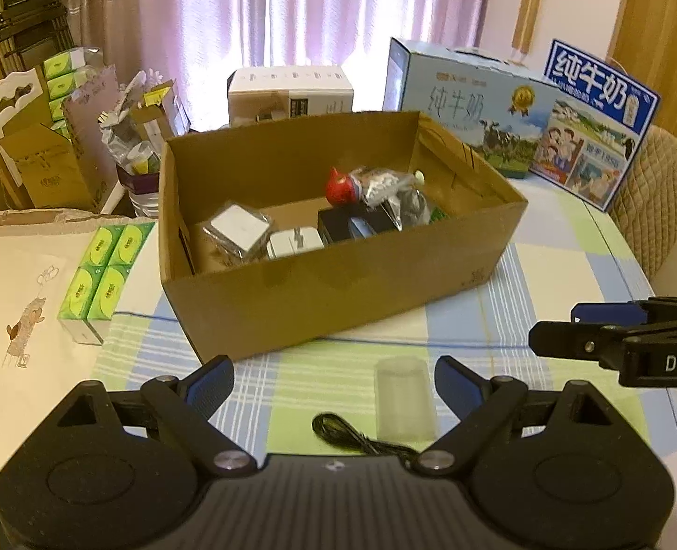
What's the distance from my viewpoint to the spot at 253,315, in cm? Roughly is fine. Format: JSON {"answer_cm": 26}
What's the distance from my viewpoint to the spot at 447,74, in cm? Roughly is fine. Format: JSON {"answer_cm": 41}
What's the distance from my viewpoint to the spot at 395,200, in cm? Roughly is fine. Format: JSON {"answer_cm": 40}
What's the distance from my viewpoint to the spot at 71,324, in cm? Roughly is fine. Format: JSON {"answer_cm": 51}
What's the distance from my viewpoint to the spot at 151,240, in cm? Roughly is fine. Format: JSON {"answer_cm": 40}
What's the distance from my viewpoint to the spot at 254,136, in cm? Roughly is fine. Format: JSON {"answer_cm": 36}
